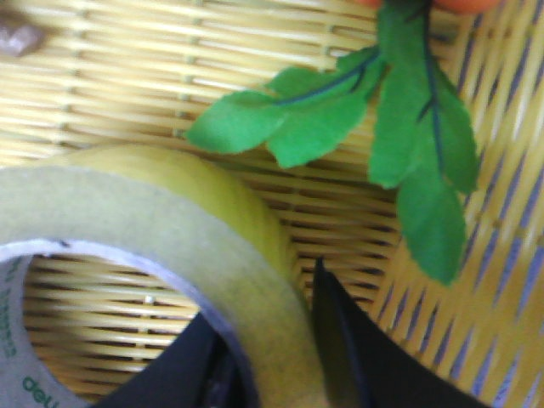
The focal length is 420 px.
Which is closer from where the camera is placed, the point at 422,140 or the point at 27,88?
the point at 422,140

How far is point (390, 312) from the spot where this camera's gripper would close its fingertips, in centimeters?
4.4

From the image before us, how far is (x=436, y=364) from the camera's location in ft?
0.396

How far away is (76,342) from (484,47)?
15.8cm

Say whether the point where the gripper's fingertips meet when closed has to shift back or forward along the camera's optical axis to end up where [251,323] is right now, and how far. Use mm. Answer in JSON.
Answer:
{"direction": "back", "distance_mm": 31}

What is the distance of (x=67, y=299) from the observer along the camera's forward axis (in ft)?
0.470

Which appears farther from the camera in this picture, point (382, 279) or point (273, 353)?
point (382, 279)

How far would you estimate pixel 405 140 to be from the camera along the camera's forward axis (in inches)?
4.16

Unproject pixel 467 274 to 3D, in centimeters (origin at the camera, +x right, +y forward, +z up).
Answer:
(5.4, 11.4, -2.2)

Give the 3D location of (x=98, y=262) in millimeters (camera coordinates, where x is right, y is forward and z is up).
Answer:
(-57, 140, -23)

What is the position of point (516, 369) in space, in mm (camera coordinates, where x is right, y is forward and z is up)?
(59, 100, -42)

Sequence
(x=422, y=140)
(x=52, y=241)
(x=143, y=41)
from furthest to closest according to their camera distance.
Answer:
1. (x=143, y=41)
2. (x=422, y=140)
3. (x=52, y=241)

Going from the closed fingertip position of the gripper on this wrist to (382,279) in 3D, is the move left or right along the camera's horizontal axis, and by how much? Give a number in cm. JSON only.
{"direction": "right", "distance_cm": 3.6}

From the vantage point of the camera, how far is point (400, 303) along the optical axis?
0.136m

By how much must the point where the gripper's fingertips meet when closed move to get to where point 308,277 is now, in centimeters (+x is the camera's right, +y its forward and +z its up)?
(1.0, 2.6, 0.4)

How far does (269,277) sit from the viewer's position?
0.282ft

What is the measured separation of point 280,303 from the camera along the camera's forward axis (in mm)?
87

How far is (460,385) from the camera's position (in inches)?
4.43

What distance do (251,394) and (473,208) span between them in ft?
0.244

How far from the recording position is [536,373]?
0.096 metres

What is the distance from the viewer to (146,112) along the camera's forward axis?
0.133 metres

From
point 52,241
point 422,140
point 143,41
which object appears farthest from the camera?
point 143,41

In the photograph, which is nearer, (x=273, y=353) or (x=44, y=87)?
(x=273, y=353)

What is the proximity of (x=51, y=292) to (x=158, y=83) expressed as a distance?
79 mm

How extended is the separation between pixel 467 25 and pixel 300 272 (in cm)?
8.8

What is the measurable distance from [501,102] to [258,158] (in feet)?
0.229

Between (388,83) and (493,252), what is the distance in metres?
0.051
